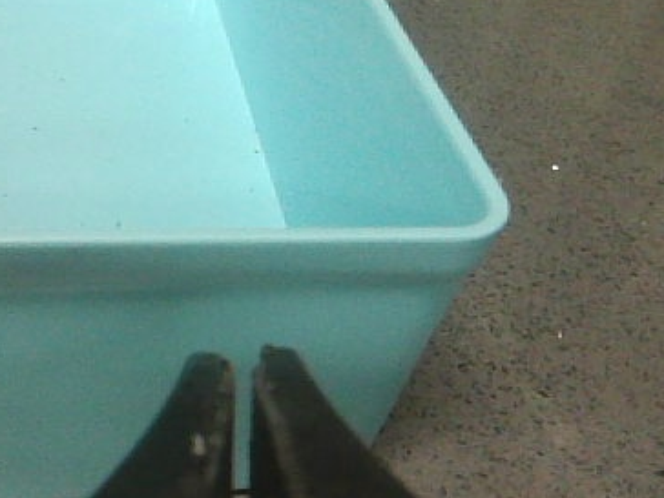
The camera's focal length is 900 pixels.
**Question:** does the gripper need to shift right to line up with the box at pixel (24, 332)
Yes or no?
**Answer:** no

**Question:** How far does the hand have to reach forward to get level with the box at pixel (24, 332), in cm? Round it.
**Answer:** 6 cm

